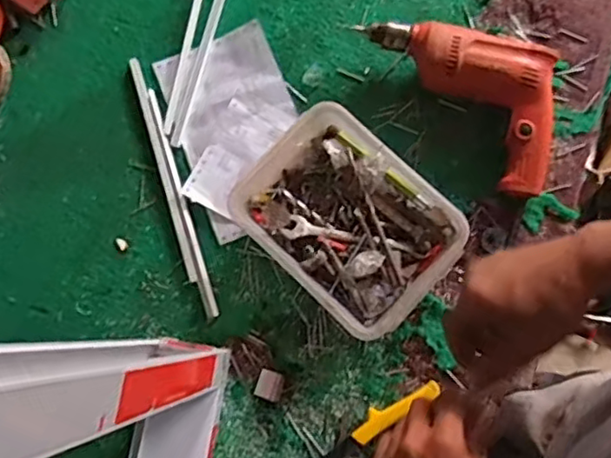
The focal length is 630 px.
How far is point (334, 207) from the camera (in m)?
0.654
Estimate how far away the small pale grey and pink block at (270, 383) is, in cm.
67.7
